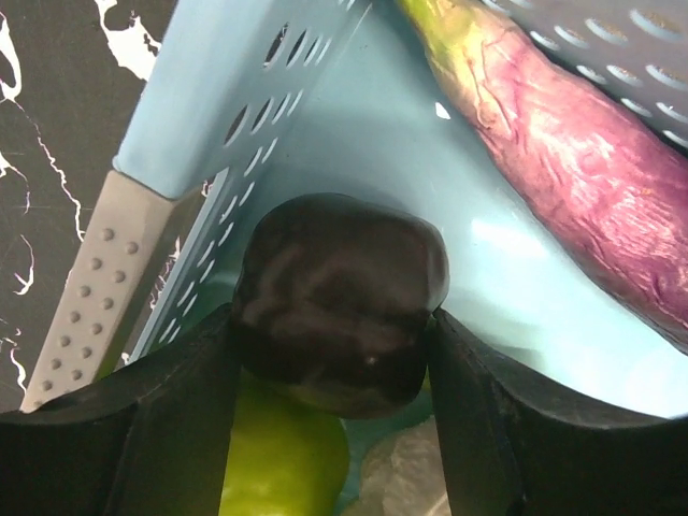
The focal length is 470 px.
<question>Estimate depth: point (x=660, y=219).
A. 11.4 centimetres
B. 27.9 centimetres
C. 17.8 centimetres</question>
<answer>A. 11.4 centimetres</answer>
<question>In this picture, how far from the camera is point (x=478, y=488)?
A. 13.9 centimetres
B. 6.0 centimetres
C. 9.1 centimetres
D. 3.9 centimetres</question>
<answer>C. 9.1 centimetres</answer>
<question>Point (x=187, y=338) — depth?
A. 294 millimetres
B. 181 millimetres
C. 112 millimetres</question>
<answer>C. 112 millimetres</answer>
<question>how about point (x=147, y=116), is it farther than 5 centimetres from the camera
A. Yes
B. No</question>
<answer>A. Yes</answer>
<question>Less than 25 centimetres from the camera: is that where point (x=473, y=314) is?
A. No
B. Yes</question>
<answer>B. Yes</answer>
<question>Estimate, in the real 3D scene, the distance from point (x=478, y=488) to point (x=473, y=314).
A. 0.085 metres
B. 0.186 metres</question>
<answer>A. 0.085 metres</answer>
